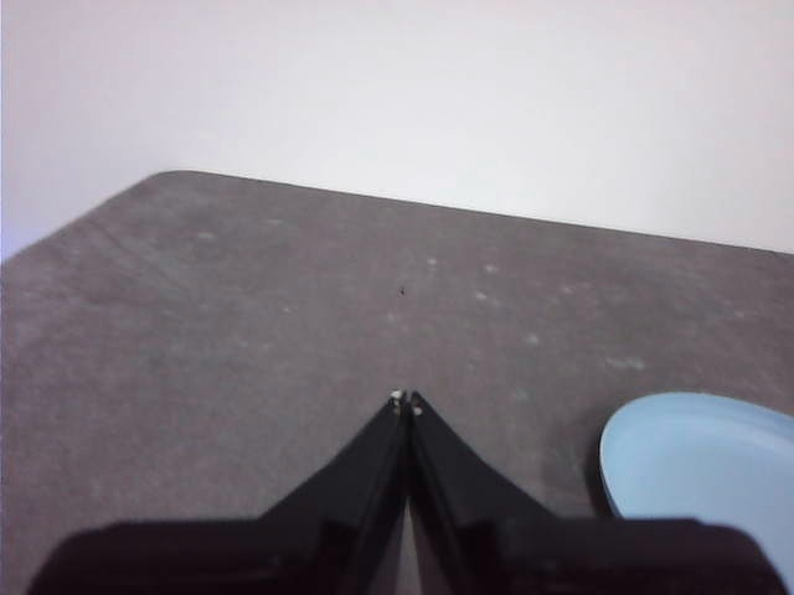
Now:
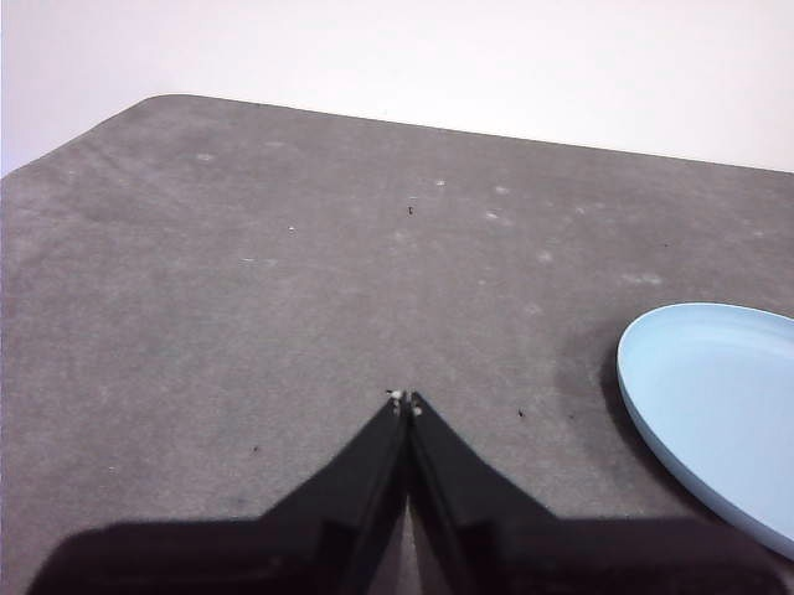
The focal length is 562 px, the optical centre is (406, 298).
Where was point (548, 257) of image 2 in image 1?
[535, 340]
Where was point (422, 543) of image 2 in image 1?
on the gripper
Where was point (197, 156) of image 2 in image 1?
[199, 235]
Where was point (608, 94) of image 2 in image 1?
[593, 176]
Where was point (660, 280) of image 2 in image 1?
[643, 365]
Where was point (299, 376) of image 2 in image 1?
[288, 468]
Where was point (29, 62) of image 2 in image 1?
[39, 138]
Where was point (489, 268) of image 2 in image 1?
[477, 352]
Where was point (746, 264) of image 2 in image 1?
[727, 347]
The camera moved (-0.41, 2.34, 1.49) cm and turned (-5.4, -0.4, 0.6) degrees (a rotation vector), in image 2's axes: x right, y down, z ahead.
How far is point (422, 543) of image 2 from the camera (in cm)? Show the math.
In image 1: it moves with the camera, so can't triangulate
Depth by eye ≈ 10.3 cm
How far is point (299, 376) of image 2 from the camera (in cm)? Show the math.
In image 1: (288, 468)
Lens distortion: small
With the camera's turn undone = (288, 468) rotated by (5.4, 0.4, -0.6) degrees = (296, 413)
Parallax in y = 413 − 376 = 37 px
Pixels from centre = 413 − 298 = 115 px
Depth = (focal length × move down − pixels from centre × move ahead) / parallax = (562 × 2.34 − 115 × 1.49) / 37 = (1315.08 − 171.35) / 37 = 1143.73 / 37 = 30.9 cm
